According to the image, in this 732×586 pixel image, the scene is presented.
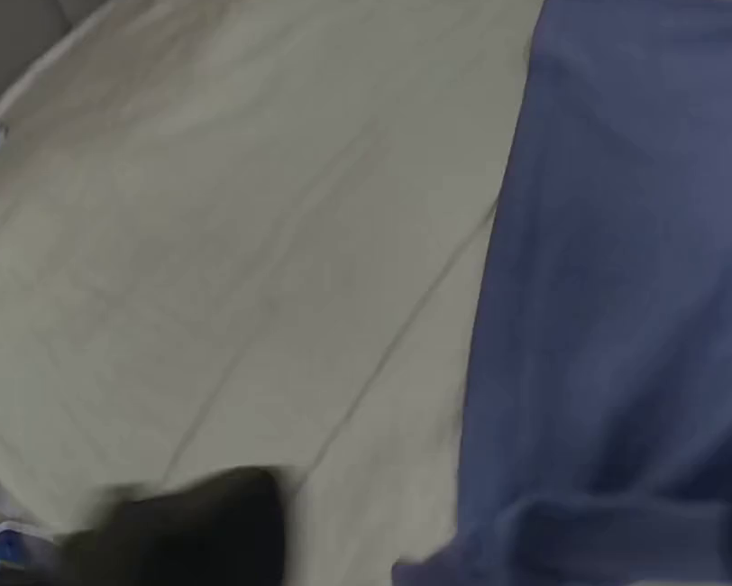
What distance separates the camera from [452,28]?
12.85 inches

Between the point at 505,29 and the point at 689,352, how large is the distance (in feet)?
0.845

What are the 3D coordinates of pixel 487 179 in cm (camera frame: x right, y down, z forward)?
(6.0, -5.7, 24.6)

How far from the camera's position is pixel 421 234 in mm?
236

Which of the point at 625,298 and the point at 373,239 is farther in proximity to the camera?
the point at 373,239

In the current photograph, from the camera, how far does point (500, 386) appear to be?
188 millimetres

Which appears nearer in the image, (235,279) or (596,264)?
(596,264)

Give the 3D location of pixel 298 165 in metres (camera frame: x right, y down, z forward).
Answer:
(-0.039, -0.069, 0.277)

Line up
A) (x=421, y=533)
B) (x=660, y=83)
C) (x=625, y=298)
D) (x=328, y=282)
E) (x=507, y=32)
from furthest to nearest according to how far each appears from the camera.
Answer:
(x=507, y=32) > (x=660, y=83) > (x=328, y=282) > (x=625, y=298) > (x=421, y=533)

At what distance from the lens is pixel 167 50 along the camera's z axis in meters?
0.387

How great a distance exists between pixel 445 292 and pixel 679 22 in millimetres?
290

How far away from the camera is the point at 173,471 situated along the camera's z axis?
0.201m

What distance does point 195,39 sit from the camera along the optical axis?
38.7cm

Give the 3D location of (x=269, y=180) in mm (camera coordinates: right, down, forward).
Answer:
(-55, -59, 276)

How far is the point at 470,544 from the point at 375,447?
5.0 centimetres

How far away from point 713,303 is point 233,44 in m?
0.375

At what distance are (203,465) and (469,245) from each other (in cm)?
14.9

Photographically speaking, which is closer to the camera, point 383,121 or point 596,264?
point 596,264

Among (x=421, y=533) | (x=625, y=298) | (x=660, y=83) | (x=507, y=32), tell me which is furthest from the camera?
(x=507, y=32)

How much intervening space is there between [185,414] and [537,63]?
28.0 centimetres

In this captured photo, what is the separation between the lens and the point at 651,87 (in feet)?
0.856

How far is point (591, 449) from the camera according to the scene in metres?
0.167

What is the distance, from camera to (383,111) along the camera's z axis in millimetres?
289
